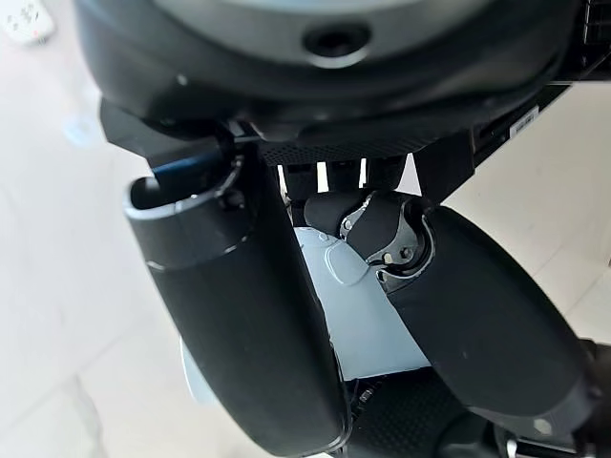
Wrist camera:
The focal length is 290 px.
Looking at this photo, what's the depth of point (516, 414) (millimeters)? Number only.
82
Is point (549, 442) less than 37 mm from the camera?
No
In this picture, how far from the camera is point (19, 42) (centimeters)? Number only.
45.3
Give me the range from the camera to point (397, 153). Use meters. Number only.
0.082
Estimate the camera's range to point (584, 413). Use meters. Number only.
0.077
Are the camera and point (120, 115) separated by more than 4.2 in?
No
